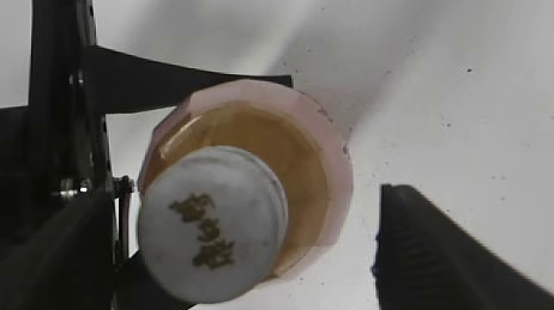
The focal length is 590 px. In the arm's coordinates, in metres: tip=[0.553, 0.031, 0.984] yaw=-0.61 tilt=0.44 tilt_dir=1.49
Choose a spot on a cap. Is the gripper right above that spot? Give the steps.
Cap: at (211, 241)
Going straight down, the gripper lands at: (246, 233)
Offset right in the picture: about -0.005 m
Offset up in the picture: about 0.002 m
Picture right, in the arm's axes = (cos(yaw), sin(yaw)) = (cos(-0.61), sin(-0.61)) = (0.820, -0.573)
Picture up, in the arm's axes = (-sin(yaw), cos(yaw)) = (0.573, 0.820)
Move = offset right * picture right + offset up * picture up = -0.005 * (0.820, -0.573) + 0.002 * (0.573, 0.820) = (-0.003, 0.005) m
Goal = tip + move = (0.553, 0.031) + (-0.003, 0.005) = (0.550, 0.036) m
Distance to move = sqrt((-0.003)^2 + 0.005^2) = 0.006 m
Lined up (within 0.02 m)? 0.006 < 0.02, so yes
